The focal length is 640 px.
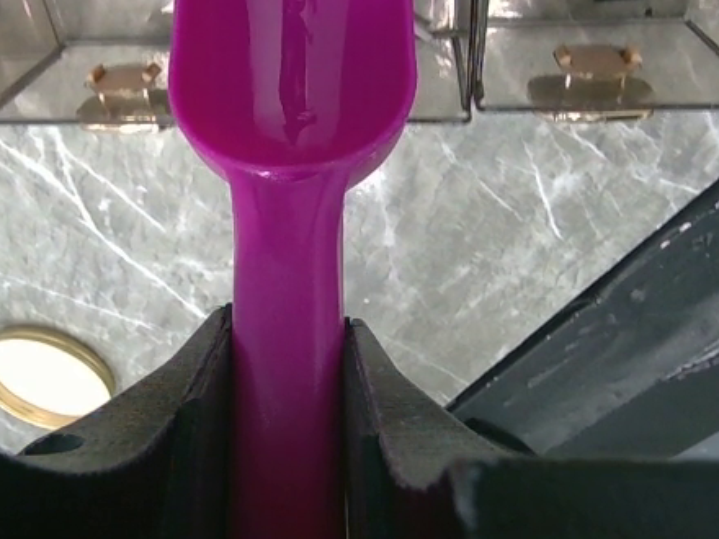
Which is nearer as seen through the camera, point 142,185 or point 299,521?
point 299,521

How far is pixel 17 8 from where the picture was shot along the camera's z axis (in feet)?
0.75

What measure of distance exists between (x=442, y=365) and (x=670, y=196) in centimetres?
14.3

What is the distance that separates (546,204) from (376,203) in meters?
0.07

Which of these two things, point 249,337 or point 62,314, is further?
point 62,314

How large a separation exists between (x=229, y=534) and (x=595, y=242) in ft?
0.74

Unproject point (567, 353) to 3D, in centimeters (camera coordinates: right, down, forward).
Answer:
(10.7, 4.3, 33.6)

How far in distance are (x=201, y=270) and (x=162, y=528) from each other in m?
0.26

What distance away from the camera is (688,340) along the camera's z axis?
12.58 inches

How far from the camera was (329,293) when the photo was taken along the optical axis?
0.412ft

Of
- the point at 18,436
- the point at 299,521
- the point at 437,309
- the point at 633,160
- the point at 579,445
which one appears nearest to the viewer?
the point at 299,521

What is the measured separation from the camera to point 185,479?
8.0cm

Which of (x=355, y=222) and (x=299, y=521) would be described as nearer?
(x=299, y=521)

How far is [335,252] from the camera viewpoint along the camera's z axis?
12.9 cm

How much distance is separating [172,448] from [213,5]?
0.10 m

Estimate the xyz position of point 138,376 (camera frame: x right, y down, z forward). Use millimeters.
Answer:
(-134, 65, 382)

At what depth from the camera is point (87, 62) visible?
23.7 cm

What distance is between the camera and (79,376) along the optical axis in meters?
0.38

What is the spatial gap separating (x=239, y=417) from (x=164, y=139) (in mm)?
186

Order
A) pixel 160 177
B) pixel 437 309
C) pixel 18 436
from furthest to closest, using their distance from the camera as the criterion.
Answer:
pixel 18 436 → pixel 437 309 → pixel 160 177

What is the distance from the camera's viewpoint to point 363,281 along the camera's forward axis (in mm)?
319

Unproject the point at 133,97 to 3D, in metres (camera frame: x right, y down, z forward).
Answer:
(-0.079, -0.060, 0.217)

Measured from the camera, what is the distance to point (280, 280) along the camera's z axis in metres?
0.12
